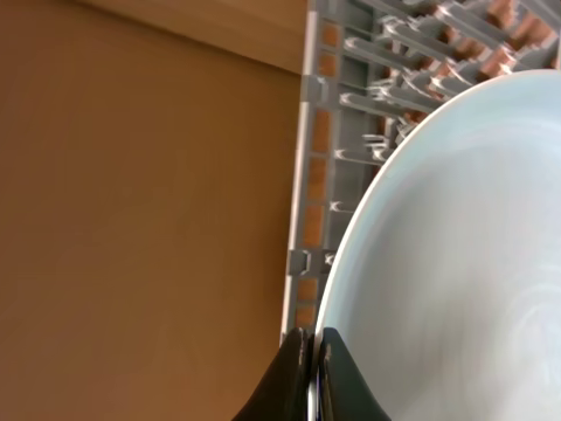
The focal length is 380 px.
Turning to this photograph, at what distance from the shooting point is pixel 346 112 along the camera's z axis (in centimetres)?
41.5

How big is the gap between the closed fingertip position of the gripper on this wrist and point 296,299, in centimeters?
33.7

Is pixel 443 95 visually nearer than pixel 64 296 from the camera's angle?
Yes

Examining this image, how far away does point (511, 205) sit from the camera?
0.399ft

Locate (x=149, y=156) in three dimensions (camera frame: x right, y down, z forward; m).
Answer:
(-0.163, -0.068, 0.491)

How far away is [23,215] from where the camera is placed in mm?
430

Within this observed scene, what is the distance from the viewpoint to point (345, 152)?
0.415 meters

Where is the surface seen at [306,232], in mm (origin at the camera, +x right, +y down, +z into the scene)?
(30, 24, 423)

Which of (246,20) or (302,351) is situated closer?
(302,351)

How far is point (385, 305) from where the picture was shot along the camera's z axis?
0.111m

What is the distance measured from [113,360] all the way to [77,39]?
379 millimetres

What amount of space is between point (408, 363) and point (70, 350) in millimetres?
443

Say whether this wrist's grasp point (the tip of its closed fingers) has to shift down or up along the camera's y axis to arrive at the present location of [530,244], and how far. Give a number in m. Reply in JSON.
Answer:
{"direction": "up", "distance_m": 0.022}

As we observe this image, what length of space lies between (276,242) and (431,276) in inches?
17.74

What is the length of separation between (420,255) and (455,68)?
277 millimetres

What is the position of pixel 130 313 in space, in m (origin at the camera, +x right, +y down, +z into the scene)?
(-0.180, 0.125, 0.476)

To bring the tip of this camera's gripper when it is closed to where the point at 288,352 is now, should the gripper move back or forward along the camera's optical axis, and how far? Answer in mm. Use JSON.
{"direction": "back", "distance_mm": 18}

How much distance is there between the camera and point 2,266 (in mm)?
419

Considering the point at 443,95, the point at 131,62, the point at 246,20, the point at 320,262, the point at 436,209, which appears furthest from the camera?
the point at 246,20

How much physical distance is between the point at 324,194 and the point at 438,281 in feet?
1.005

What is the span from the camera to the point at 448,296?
0.394 feet

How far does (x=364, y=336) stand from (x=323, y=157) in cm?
32.5

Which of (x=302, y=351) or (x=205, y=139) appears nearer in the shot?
(x=302, y=351)

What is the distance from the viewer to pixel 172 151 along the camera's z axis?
0.504m

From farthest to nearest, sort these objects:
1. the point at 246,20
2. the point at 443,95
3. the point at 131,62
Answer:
the point at 246,20 > the point at 131,62 > the point at 443,95

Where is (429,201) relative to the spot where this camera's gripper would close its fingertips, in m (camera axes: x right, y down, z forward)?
(0.038, -0.037, 0.020)

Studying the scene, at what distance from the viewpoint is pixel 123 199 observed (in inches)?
18.72
